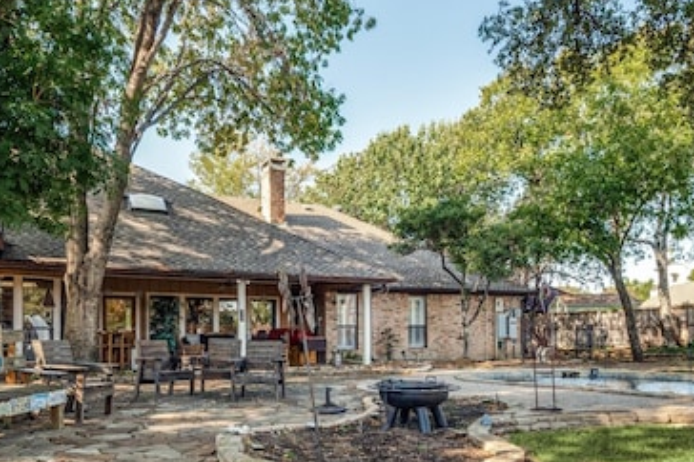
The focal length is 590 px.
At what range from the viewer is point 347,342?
1854cm

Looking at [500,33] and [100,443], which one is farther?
[500,33]

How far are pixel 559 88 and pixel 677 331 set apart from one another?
20827 millimetres

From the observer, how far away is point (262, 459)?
4952 millimetres

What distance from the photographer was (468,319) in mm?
20586

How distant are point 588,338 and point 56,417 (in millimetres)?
24071

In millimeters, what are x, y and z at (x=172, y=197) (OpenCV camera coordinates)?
(-5467, -983, 18296)

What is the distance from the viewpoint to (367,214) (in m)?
35.1

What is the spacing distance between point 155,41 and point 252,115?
2.65 m

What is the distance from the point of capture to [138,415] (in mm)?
7504

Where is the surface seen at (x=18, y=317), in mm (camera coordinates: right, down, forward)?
(-7835, 2084, 13502)

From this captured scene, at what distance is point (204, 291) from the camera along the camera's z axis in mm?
16271

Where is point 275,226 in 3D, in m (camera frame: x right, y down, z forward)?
(-2.41, -0.10, 19.57)

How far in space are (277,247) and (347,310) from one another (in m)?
3.44

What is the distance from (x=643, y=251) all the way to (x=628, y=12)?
55.5 feet

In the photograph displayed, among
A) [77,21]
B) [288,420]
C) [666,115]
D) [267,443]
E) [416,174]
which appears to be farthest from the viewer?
[416,174]

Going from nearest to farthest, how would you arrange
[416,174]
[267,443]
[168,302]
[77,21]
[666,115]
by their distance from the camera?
[267,443] → [77,21] → [168,302] → [666,115] → [416,174]

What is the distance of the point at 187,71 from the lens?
43.0 feet

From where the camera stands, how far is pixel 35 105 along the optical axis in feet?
24.2

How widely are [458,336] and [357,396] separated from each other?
11.7 metres

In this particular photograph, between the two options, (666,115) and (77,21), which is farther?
(666,115)

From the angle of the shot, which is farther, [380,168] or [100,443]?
[380,168]

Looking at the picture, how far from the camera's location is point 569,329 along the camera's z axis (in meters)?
26.7
